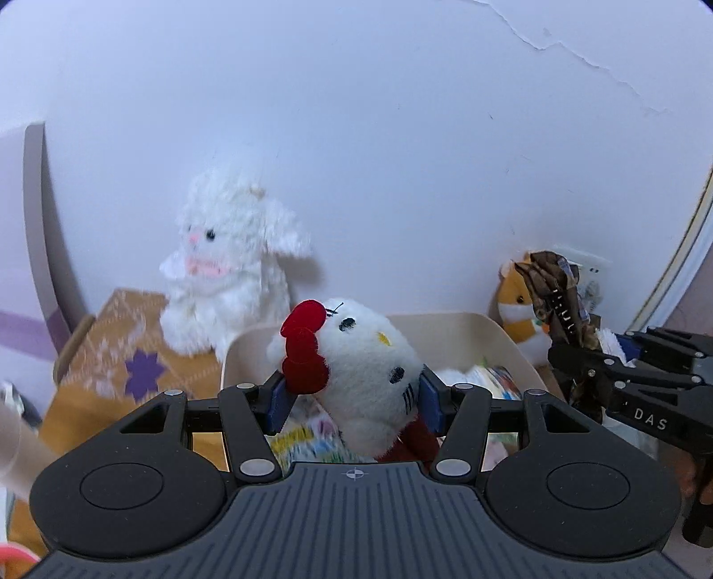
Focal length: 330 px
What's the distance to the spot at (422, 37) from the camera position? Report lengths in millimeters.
298 mm
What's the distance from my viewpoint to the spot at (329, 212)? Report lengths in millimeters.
426 mm
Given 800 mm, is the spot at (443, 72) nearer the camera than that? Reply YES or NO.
YES
